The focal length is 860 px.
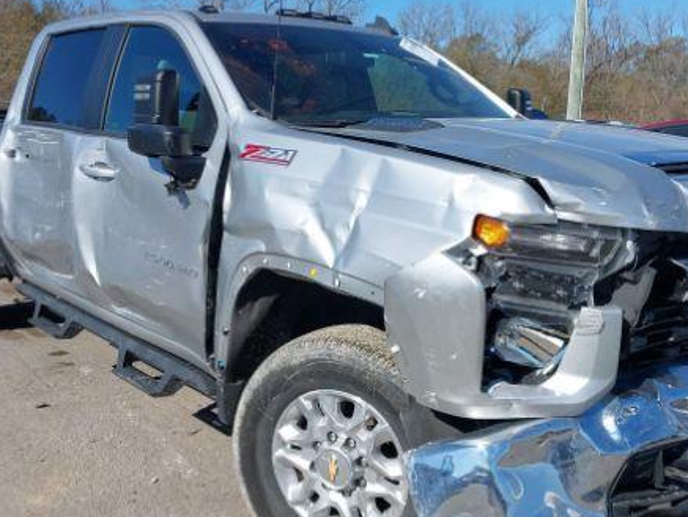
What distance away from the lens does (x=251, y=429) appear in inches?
123

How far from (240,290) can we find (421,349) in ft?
3.11

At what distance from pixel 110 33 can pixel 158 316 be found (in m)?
1.55

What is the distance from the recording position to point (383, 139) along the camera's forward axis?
2.93 meters

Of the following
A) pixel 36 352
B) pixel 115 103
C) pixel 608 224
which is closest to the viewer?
pixel 608 224

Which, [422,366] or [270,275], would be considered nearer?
[422,366]

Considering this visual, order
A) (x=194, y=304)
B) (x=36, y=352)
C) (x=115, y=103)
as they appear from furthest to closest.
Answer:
(x=36, y=352)
(x=115, y=103)
(x=194, y=304)

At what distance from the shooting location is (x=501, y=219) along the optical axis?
7.77ft

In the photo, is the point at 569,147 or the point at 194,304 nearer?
the point at 569,147

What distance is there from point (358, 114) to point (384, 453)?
1477 millimetres

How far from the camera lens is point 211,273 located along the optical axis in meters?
3.32

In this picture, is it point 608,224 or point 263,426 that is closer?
point 608,224

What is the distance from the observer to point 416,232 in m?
2.50

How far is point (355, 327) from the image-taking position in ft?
9.55

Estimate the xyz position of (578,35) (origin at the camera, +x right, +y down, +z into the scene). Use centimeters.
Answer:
(436, -414, 1586)

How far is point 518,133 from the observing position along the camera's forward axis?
319cm

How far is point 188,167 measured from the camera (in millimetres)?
3306

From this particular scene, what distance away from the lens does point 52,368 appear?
543 centimetres

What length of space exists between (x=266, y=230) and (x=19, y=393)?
8.72 ft

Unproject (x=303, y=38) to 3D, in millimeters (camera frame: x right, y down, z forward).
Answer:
(-189, -1014, 3953)

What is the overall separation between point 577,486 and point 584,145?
1.18m

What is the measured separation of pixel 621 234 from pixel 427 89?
190 centimetres

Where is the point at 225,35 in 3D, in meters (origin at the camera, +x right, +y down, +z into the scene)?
(-0.51, -0.97, 3.71)
